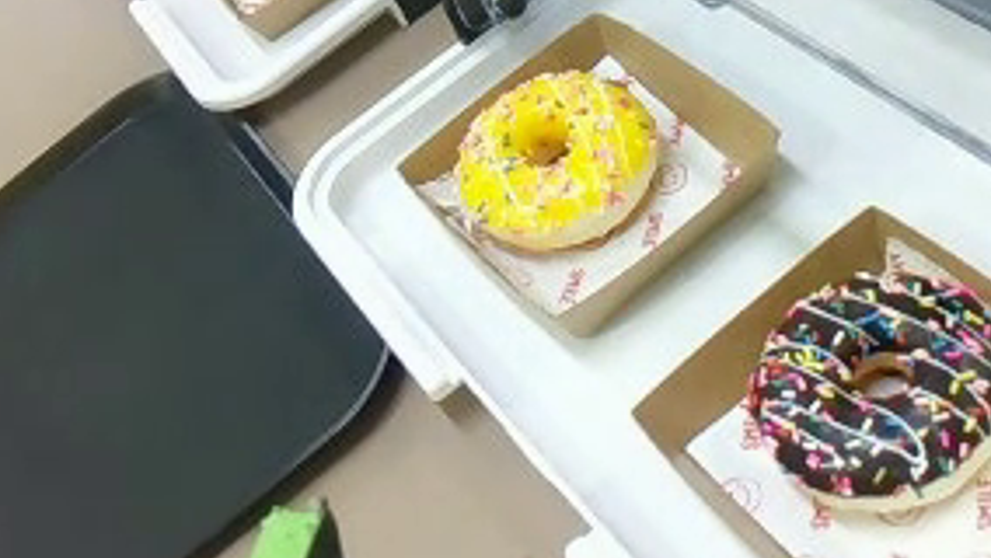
Vertical direction in the photo, the yellow donut to the black tray at (x=127, y=350): down.
Since the yellow donut won't move, the black tray at (x=127, y=350) must go to the right in the image to meet it.
